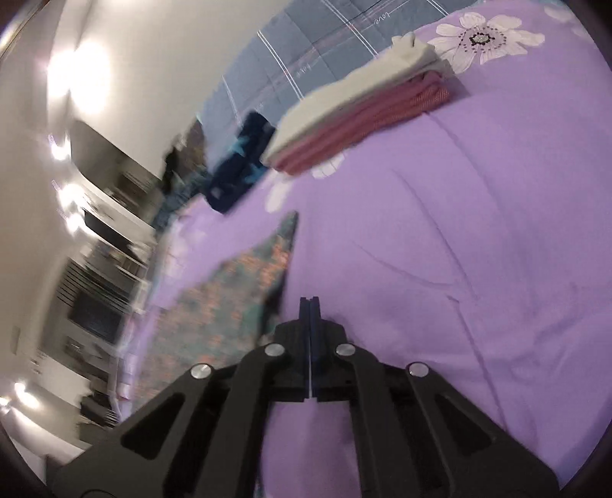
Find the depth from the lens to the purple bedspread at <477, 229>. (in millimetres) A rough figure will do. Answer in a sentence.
I'd estimate 74 mm.
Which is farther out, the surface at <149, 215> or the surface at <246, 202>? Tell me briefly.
Probably the surface at <149, 215>.
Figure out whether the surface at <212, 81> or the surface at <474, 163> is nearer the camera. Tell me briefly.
The surface at <474, 163>, by the look of it.
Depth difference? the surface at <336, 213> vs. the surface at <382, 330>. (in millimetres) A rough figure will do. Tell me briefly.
Around 77 mm, I think.
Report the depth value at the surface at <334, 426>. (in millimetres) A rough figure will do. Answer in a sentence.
That's 74 mm.
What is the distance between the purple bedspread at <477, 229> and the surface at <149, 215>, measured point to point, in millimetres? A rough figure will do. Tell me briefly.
Around 4104 mm.
